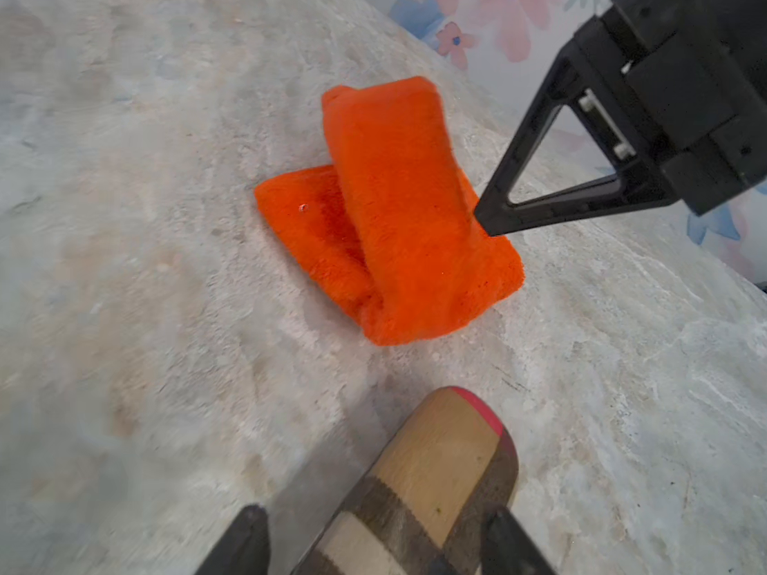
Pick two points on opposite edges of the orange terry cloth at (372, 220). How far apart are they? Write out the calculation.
Actual size ~ 10.2 cm
Edges: (295, 259), (464, 175)
Size in pixels = sqrt((464 - 295)**2 + (259 - 175)**2) = 189 px
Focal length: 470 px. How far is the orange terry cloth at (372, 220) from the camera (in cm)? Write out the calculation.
Distance from the camera = focal length * actual size / size in pixels = 470 * 10.2 / 189 = 25.4 cm
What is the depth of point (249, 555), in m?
0.078
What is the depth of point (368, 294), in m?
0.245
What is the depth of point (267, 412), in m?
0.219
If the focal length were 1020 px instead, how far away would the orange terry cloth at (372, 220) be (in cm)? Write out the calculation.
Distance from the camera = focal length * actual size / size in pixels = 1020 * 10.2 / 189 = 55.0 cm
